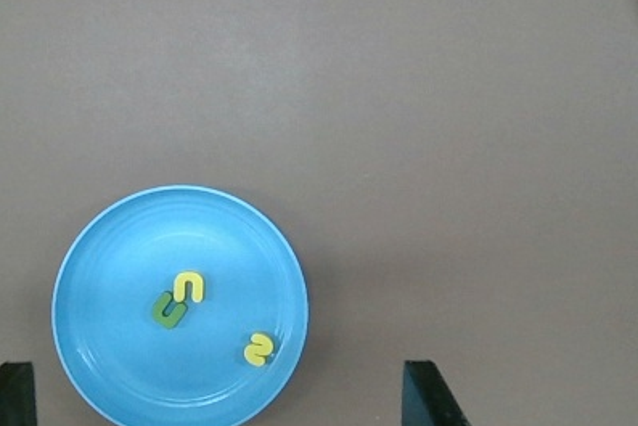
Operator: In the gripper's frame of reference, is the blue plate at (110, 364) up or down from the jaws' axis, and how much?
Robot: Down: 147 mm
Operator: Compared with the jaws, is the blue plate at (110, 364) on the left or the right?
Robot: Left
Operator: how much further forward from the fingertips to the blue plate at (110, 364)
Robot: 322 mm
